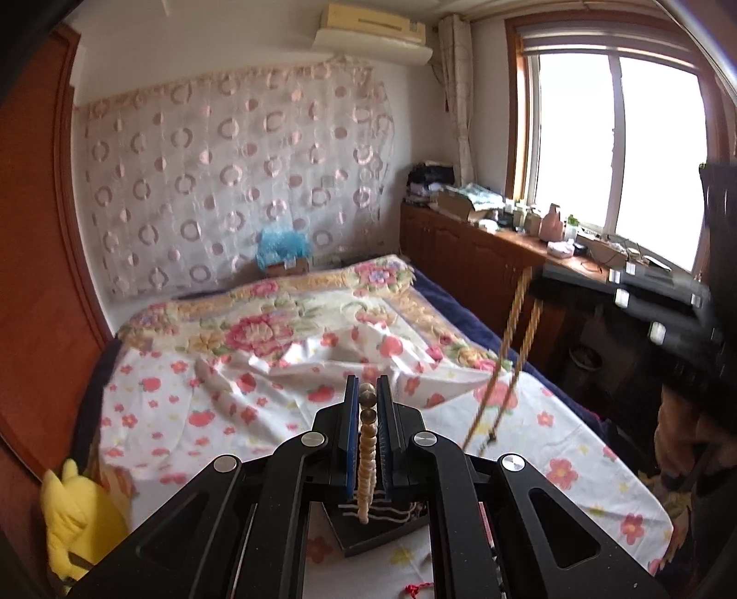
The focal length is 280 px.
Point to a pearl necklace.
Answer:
(366, 456)

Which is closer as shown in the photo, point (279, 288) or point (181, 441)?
point (181, 441)

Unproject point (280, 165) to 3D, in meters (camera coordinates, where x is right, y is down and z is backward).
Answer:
(-0.590, -0.997, -1.661)

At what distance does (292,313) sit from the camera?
1.141 metres

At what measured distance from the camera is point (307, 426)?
0.658 m

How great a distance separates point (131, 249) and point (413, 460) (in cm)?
215.2

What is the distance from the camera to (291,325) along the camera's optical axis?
41.92 inches

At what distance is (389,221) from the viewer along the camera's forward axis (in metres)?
2.201

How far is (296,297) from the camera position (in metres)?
1.235

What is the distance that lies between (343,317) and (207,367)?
0.548m

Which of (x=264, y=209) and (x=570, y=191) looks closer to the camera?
(x=570, y=191)

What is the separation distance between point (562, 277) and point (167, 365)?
105.2 cm

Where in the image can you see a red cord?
[419, 588]

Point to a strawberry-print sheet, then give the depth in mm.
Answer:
[231,415], 657 mm

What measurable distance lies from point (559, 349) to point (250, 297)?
5.292 feet

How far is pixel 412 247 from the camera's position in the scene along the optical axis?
7.235 ft

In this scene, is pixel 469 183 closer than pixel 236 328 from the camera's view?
No

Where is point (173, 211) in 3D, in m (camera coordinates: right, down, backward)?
(-1.276, -0.670, -1.446)

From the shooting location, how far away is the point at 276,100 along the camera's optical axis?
139.6cm

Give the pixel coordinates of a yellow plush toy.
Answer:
(78, 512)

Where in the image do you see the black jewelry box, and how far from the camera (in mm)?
(383, 525), 229 mm

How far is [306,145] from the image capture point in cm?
164.9

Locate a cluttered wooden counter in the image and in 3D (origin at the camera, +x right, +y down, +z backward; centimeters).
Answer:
[507,235], at (79.6, -44.5, -144.0)
